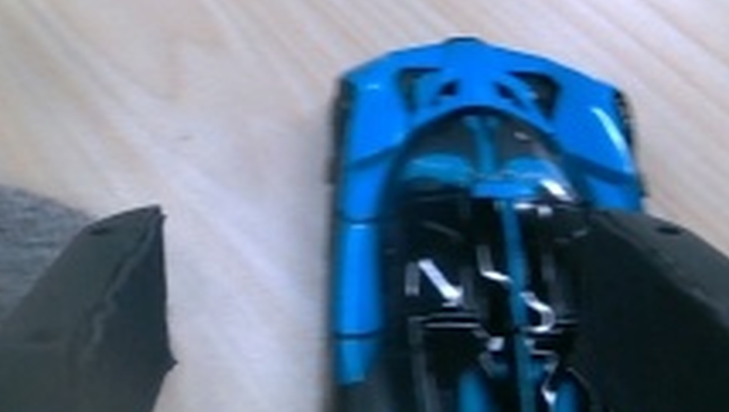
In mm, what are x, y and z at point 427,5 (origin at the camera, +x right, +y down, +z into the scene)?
(18, -60, 223)

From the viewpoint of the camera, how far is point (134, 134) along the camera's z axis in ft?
0.622

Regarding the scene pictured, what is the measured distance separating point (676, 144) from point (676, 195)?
0.055ft

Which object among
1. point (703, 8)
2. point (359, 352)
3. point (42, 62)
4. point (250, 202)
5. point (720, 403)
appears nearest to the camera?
point (720, 403)

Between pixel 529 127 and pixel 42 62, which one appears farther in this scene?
pixel 42 62

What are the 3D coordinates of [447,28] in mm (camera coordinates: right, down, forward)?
(24, -51, 217)

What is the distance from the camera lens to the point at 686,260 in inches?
3.24

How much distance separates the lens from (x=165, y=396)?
149mm

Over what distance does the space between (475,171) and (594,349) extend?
0.220 ft

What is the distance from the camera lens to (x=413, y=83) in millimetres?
177

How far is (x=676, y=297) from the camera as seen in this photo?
7.9cm

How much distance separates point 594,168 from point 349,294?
0.060m

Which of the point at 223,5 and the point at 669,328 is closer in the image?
the point at 669,328

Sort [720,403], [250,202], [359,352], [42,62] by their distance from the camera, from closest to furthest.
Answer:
[720,403]
[359,352]
[250,202]
[42,62]

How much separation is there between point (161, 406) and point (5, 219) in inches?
2.07

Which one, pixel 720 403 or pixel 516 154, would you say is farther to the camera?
pixel 516 154

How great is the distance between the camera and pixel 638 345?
8.5 centimetres

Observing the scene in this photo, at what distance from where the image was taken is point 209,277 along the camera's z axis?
16.6 cm

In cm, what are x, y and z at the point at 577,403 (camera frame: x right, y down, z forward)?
(3.4, 3.2, 12.1)

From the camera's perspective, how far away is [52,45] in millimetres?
207

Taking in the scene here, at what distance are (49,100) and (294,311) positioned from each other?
93mm

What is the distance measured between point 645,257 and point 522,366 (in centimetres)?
4.3

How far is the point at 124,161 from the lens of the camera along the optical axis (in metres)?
0.185
